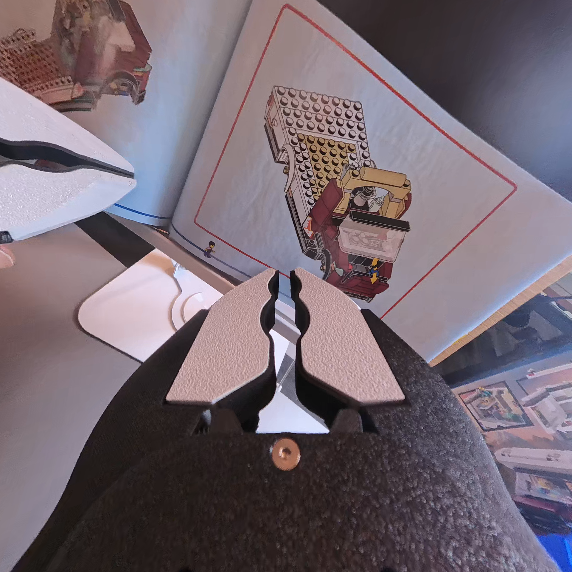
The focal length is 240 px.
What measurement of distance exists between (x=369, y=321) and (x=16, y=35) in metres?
0.23

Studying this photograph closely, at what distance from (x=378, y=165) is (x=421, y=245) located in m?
0.05

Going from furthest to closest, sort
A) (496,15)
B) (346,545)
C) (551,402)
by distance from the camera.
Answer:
(551,402) → (496,15) → (346,545)

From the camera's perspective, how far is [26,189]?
92mm

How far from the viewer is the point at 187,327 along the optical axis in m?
0.09

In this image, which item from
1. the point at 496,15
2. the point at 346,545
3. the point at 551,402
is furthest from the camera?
the point at 551,402

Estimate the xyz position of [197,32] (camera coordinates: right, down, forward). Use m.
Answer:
(-0.039, -0.112, 0.106)

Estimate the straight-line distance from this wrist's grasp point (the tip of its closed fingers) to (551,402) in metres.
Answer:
0.37

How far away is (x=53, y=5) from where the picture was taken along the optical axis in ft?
0.38

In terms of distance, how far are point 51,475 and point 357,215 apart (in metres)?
0.28

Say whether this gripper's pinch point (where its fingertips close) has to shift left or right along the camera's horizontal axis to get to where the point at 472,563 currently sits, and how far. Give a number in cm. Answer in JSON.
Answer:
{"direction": "right", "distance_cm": 2.9}

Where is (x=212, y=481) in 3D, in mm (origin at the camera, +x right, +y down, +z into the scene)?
(-14, 37, 45)

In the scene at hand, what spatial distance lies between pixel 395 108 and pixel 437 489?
13.1 centimetres

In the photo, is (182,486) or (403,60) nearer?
(182,486)

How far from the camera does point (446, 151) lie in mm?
109

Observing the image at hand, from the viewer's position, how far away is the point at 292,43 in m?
0.10

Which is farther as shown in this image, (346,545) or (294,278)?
(294,278)

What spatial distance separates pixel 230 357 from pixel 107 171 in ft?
0.35

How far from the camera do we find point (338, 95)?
0.10 meters

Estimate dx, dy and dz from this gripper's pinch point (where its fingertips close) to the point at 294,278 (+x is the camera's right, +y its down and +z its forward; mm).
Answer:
(5, 5, -24)

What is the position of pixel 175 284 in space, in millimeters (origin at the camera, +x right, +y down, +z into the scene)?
(-146, -3, 315)

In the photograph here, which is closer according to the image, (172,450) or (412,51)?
(172,450)

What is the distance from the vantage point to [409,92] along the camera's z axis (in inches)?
4.00

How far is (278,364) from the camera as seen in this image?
31.1cm

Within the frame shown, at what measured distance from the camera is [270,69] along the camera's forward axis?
0.10 m

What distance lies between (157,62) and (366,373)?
6.17 inches

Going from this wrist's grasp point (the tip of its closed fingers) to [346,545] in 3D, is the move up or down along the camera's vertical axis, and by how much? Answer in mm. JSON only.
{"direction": "down", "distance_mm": 50}
